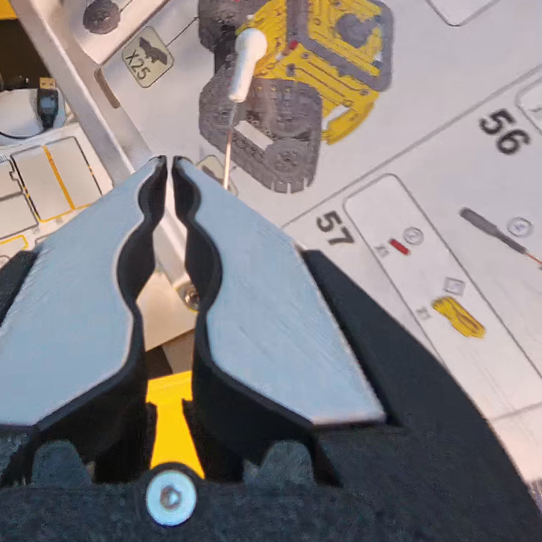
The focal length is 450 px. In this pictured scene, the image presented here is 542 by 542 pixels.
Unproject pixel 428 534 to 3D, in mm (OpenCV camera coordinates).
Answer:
(16, 29, 61)

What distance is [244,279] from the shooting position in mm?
90

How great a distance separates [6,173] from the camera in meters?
0.27

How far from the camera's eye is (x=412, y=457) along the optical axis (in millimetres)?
69

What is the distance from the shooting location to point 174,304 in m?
0.34

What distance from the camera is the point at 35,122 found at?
0.31 meters

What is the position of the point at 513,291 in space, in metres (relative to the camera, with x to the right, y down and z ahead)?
(0.062, 0.003, 0.141)

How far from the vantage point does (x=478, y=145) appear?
13.8cm

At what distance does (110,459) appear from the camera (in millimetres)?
257

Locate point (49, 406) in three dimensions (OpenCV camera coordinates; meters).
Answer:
(-0.033, 0.019, 0.063)

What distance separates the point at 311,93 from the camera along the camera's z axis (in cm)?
14.6

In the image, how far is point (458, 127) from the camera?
5.43 inches
